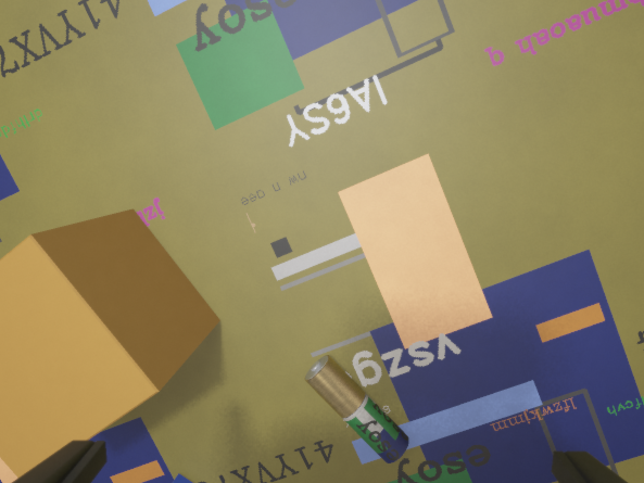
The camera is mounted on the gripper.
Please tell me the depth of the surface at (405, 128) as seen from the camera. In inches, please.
6.8 in

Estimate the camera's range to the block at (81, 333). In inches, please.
5.4 in

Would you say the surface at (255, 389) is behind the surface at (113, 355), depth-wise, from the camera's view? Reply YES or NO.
YES

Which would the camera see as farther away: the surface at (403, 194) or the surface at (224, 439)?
The surface at (224, 439)

